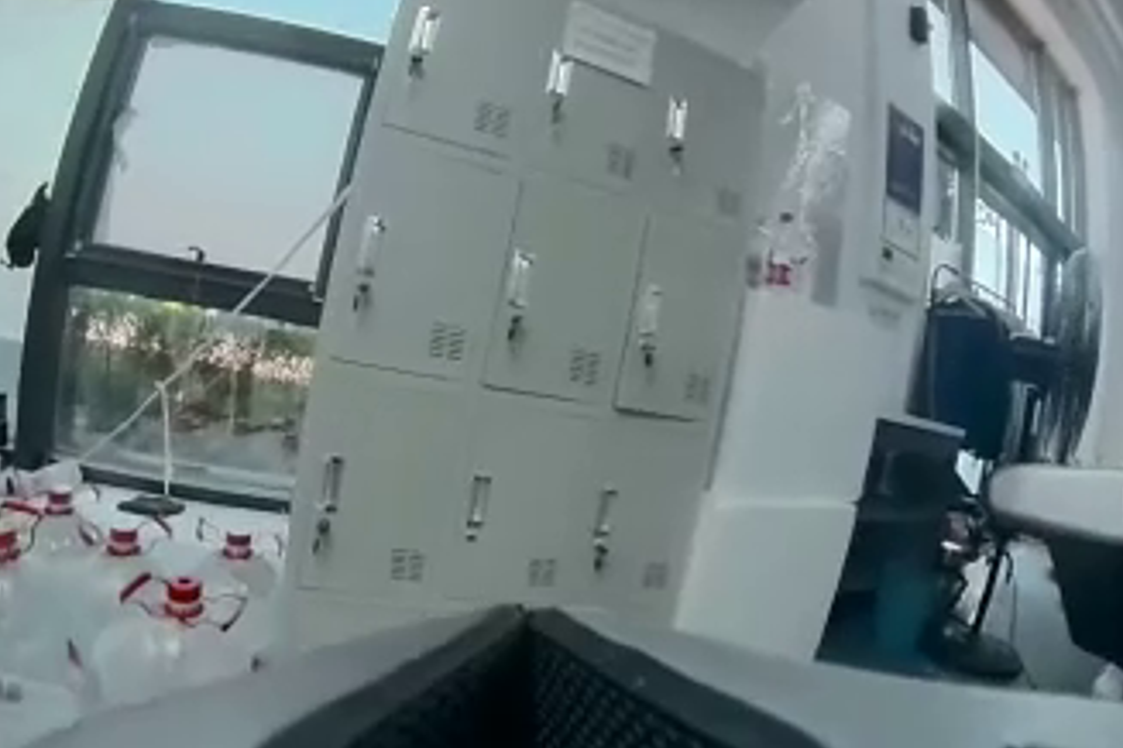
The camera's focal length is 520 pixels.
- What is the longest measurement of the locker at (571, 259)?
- 43.5 centimetres
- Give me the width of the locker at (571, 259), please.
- 28.0 centimetres
